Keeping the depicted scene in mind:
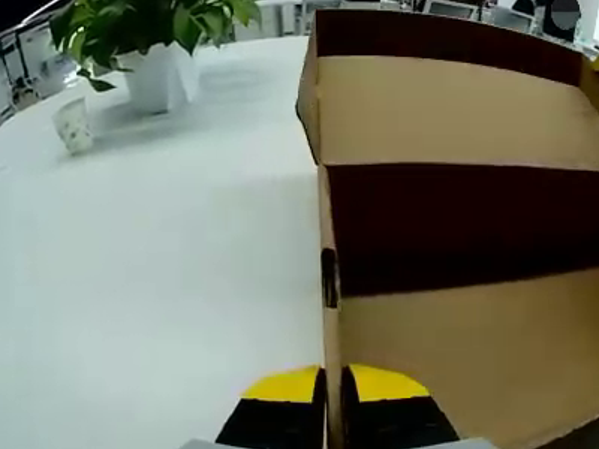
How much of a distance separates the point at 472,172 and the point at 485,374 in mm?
120

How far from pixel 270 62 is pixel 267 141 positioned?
0.403 m

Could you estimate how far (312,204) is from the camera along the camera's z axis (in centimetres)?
28.8

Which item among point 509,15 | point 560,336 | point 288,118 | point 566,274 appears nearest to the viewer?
point 560,336

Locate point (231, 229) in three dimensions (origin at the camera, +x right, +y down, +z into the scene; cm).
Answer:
(-6.0, 0.4, 27.3)

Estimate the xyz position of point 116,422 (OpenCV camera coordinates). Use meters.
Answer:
(-0.127, 0.129, 0.154)

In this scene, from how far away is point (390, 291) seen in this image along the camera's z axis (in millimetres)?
196

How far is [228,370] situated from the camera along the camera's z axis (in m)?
0.182

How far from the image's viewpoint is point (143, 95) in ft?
1.555

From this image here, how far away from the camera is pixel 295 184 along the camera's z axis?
31.2cm

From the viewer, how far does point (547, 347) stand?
0.149m

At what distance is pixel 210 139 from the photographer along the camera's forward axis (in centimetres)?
40.2

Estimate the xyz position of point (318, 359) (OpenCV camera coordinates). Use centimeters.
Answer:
(1.0, 8.3, 18.2)

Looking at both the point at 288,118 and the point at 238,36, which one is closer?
the point at 288,118

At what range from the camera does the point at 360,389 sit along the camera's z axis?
0.286 ft

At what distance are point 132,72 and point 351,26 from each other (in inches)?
15.18

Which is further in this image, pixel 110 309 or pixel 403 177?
pixel 110 309

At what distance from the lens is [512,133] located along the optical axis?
0.608 feet

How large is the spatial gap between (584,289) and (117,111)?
789 millimetres

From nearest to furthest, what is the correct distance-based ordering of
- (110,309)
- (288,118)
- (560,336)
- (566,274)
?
(560,336), (566,274), (110,309), (288,118)

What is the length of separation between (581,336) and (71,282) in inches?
17.04

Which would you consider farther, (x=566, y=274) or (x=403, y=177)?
(x=566, y=274)

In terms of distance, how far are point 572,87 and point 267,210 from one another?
1.158 ft
